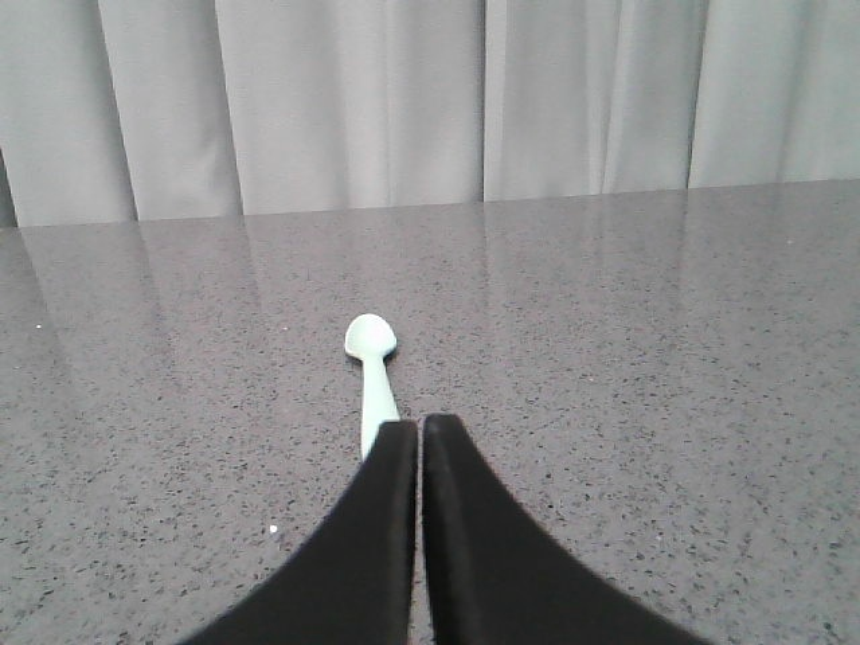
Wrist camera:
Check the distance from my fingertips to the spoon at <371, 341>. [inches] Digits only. 11.4
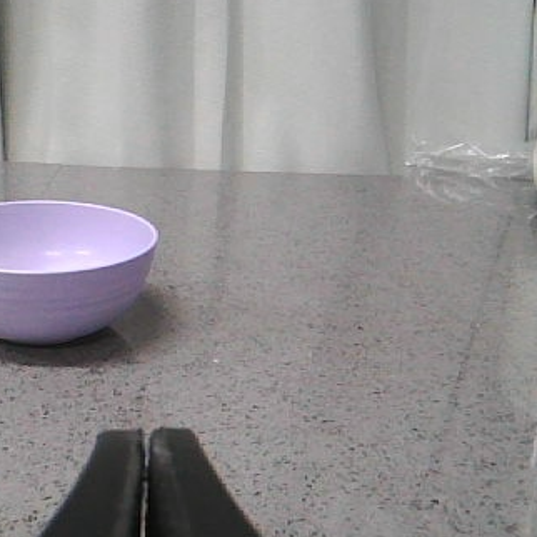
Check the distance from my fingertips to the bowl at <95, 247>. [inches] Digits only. 15.8
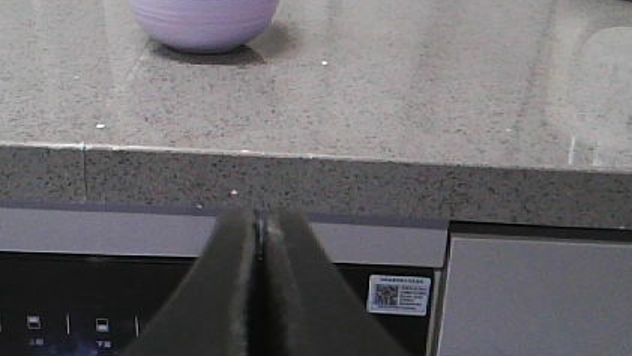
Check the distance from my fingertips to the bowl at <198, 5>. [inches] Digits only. 17.4
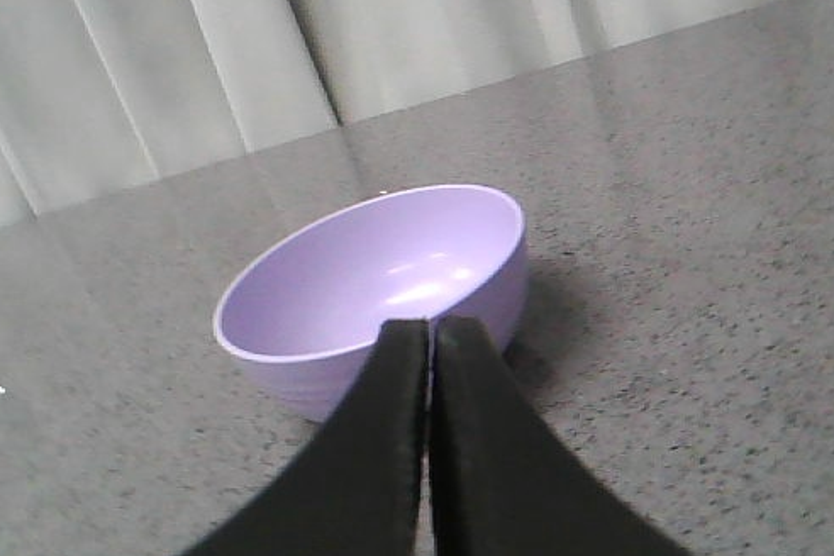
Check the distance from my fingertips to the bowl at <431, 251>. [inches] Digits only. 10.7
